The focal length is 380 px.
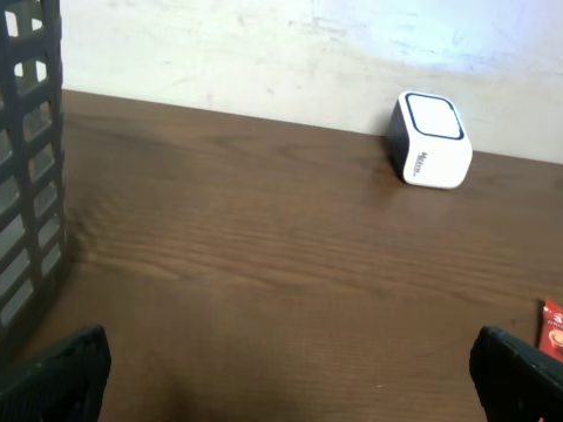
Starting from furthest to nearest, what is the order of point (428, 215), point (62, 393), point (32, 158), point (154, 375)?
point (428, 215) → point (154, 375) → point (32, 158) → point (62, 393)

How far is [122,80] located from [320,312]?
0.461 meters

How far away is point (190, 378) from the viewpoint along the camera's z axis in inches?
9.56

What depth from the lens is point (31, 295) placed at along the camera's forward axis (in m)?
0.229

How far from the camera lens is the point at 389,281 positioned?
346 millimetres

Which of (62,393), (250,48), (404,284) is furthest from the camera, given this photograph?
(250,48)

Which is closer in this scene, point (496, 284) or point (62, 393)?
point (62, 393)

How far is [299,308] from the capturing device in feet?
0.995

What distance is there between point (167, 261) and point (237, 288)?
6.5 centimetres

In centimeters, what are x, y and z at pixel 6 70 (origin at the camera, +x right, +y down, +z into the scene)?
(-11.1, -5.7, 15.5)

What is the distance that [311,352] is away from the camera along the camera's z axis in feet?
0.895

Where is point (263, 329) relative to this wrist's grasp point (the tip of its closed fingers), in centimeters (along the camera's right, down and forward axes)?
(-1.4, 5.4, 18.7)

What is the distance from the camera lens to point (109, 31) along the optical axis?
0.526 m

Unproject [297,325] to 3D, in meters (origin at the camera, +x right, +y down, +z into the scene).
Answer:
(0.012, 0.087, 0.290)

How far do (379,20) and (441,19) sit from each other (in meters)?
0.087

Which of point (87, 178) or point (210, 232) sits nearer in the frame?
point (210, 232)

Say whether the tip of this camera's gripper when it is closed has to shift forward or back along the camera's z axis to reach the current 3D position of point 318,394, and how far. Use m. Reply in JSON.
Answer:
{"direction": "forward", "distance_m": 0.153}

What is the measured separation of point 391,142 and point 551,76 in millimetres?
275

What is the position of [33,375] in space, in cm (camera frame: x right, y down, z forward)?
(-4.7, 3.1, 7.2)

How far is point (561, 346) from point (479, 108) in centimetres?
40.9

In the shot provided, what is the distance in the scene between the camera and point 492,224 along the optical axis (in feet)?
1.494

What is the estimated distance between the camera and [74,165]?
0.412 meters

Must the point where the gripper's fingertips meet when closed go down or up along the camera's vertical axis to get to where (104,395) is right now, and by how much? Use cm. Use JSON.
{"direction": "down", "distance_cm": 7.5}

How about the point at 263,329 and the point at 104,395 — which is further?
the point at 263,329

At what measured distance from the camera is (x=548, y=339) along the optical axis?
31.5cm

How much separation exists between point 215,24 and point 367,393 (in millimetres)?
489

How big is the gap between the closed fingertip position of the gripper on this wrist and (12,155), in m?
0.153
